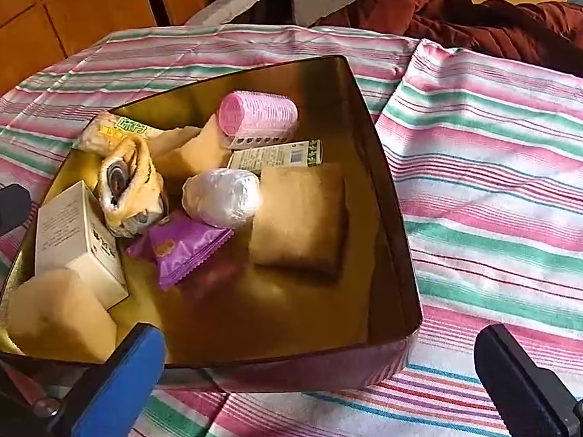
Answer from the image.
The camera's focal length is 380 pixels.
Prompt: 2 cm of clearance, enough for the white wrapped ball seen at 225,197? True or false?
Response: False.

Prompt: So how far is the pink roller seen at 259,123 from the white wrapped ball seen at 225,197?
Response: ~0.086 m.

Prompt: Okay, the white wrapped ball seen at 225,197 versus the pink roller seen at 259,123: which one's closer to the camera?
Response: The white wrapped ball.

